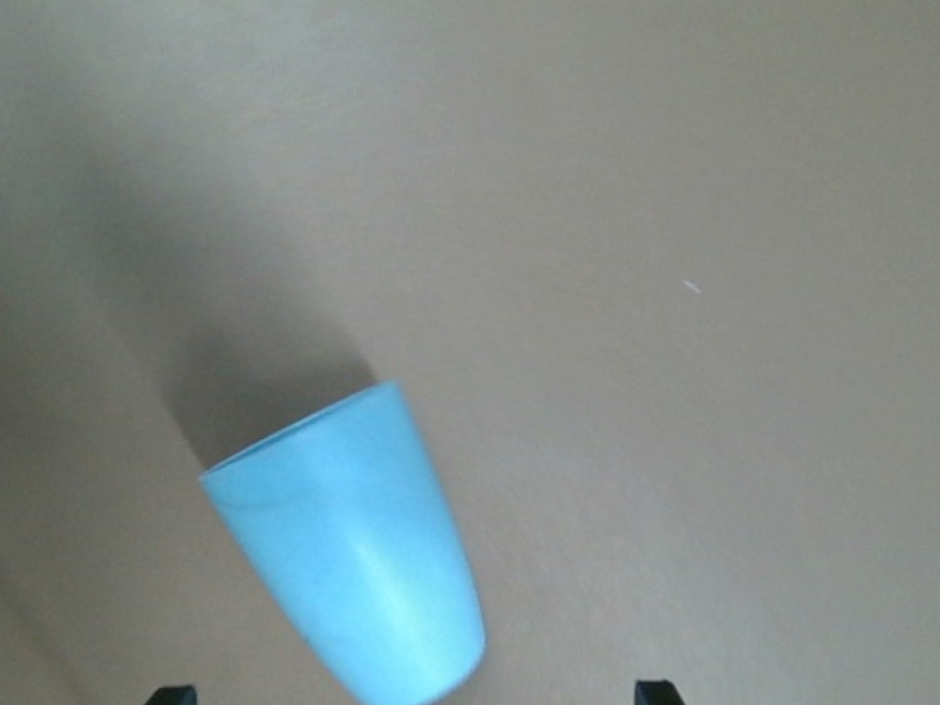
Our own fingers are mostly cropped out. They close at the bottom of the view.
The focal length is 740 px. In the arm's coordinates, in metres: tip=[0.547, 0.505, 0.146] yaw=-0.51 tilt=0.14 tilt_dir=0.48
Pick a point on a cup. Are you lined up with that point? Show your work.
Cup: at (354, 545)
Where the gripper would land: (413, 596)
Gap right in the image: about -0.019 m
Gap up in the image: about 0.020 m
Image right, in the arm's axes = (cos(yaw), sin(yaw)) = (cos(-0.51), sin(-0.51)) = (0.873, -0.488)
Image up, in the arm's axes = (-sin(yaw), cos(yaw)) = (0.488, 0.873)
Move = gap right * image right + gap up * image up = -0.019 * (0.873, -0.488) + 0.020 * (0.488, 0.873) = (-0.007, 0.027) m
Goal = tip + move = (0.547, 0.505) + (-0.007, 0.027) = (0.540, 0.532) m
Distance to move = sqrt((-0.007)^2 + 0.027^2) = 0.028 m
Lined up (within 0.02 m)? 0.028 >= 0.02, so no
